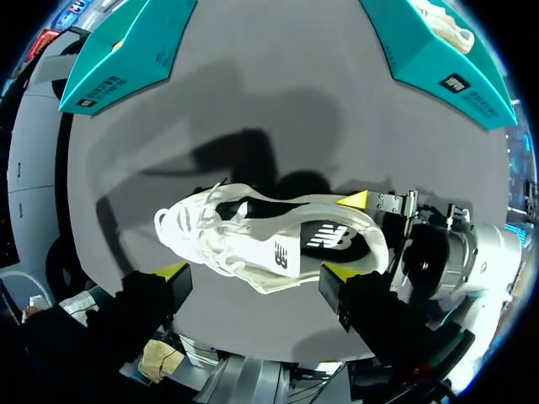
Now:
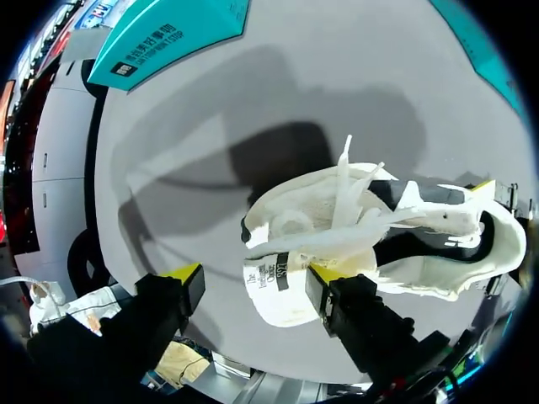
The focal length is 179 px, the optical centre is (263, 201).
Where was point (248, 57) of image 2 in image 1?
[169, 101]
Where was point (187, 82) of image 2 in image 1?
[132, 118]
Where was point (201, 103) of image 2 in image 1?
[140, 138]
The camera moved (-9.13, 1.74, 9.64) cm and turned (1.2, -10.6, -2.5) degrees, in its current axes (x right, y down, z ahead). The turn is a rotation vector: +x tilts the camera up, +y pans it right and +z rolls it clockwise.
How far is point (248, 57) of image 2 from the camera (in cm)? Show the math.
In image 1: (169, 101)
Lens distortion: too large to triangulate
Estimated depth ≈ 18.8 cm
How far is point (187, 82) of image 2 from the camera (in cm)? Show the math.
In image 1: (132, 118)
Lens distortion: too large to triangulate
Estimated depth ≈ 23.0 cm
